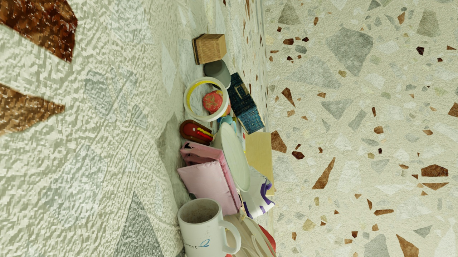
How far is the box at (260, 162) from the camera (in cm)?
129.7
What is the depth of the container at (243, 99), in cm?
107.6
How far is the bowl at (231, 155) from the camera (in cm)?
80.0
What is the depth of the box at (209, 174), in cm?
70.3
